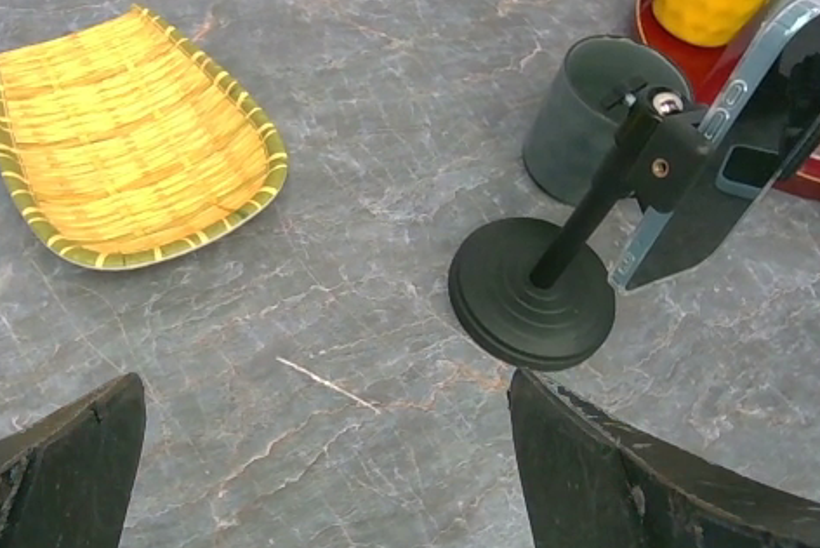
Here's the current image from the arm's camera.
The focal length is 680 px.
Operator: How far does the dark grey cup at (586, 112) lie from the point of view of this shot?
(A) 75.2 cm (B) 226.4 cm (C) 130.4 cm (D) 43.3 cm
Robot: (D) 43.3 cm
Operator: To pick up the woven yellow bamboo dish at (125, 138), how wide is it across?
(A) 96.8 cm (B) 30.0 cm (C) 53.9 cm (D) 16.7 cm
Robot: (D) 16.7 cm
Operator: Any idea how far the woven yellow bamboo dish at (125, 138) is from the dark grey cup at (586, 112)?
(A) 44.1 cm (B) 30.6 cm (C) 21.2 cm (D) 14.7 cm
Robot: (B) 30.6 cm
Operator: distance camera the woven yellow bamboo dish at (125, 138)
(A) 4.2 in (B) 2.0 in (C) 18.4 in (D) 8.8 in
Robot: (C) 18.4 in
